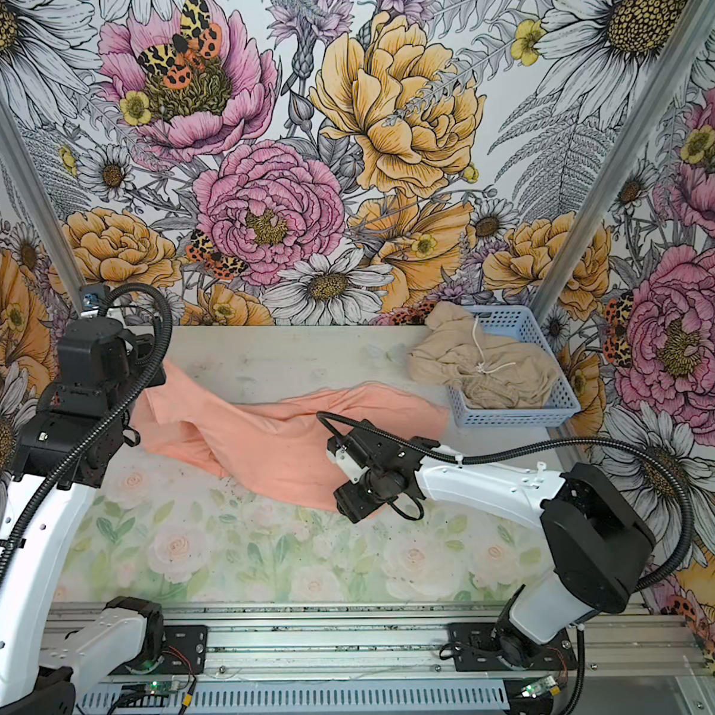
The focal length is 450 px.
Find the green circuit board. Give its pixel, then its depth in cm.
(151, 687), 72.0 cm
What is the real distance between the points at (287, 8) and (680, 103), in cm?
69.8
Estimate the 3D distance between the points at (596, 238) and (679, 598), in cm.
72.6
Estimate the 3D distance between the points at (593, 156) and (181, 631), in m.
1.197
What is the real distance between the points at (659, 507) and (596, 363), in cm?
32.1
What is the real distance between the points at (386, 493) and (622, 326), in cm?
63.2
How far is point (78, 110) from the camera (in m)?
0.851
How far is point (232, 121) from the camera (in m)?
0.871
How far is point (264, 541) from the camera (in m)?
0.874
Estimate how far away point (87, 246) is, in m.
1.074
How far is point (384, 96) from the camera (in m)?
0.842
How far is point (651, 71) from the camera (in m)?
0.808
